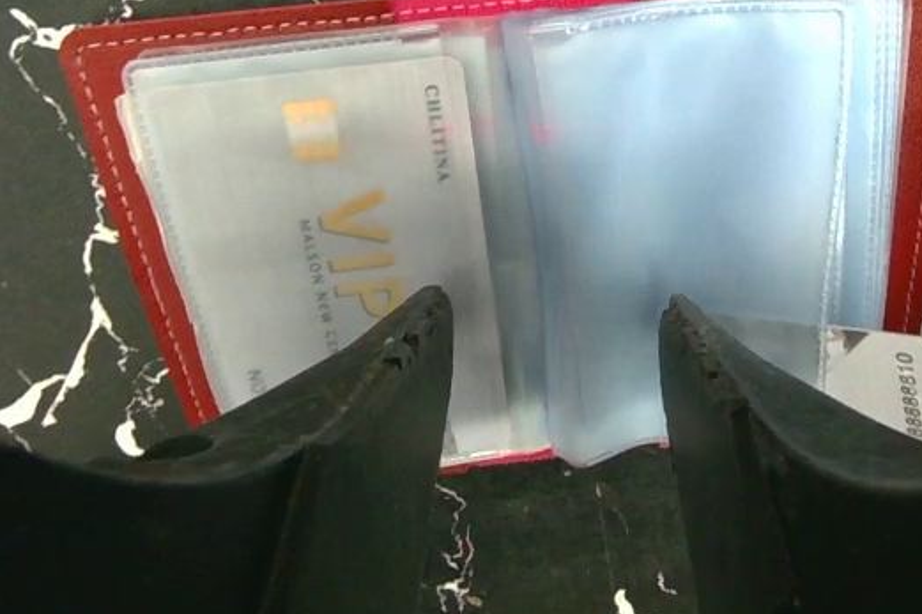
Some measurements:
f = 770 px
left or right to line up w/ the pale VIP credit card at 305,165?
left

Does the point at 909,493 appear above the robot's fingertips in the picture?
no

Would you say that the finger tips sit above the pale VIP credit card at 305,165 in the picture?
no

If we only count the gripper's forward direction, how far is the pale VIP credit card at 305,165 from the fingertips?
around 1.2 centimetres

